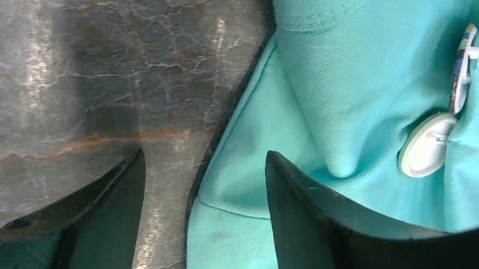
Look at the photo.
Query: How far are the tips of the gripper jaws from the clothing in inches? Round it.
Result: 3 inches
